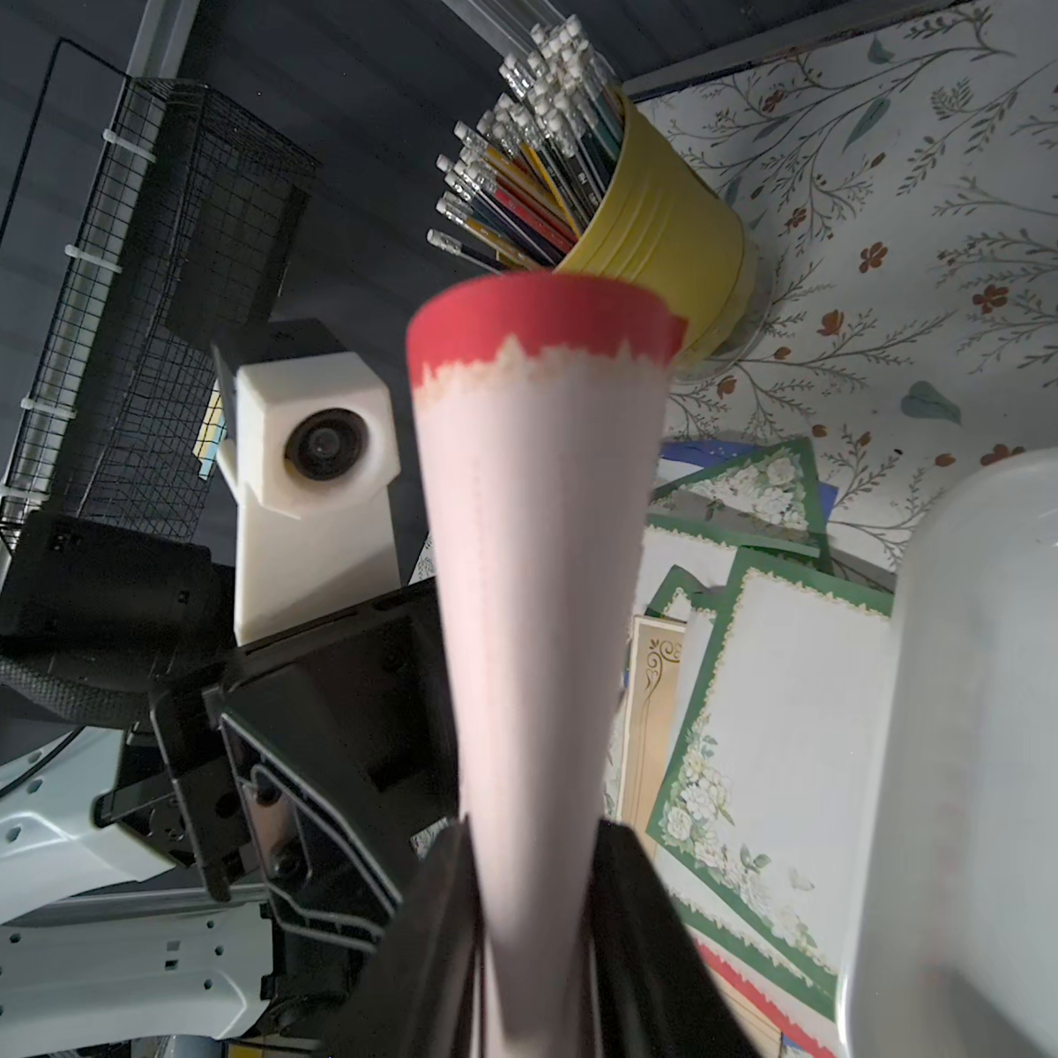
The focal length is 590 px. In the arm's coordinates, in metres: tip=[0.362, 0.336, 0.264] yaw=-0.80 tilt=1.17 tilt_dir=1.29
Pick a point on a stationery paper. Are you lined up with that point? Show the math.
Stationery paper: at (756, 817)
Where the gripper would land if lowered straight down: (1004, 850)
Gap right in the picture ≈ -0.103 m
Gap up in the picture ≈ 0.013 m
Picture right, in the arm's axes = (cos(yaw), sin(yaw)) = (cos(-0.80), sin(-0.80)) = (0.697, -0.717)
Picture up, in the arm's axes = (-sin(yaw), cos(yaw)) = (0.717, 0.697)
Move = gap right * picture right + gap up * picture up = -0.103 * (0.697, -0.717) + 0.013 * (0.717, 0.697) = (-0.062, 0.083) m
Target = tip + move = (0.362, 0.336) + (-0.062, 0.083) = (0.300, 0.419) m
Length of the move = sqrt((-0.062)^2 + 0.083^2) = 0.104 m
Lined up (within 0.02 m)? 0.104 >= 0.02, so no
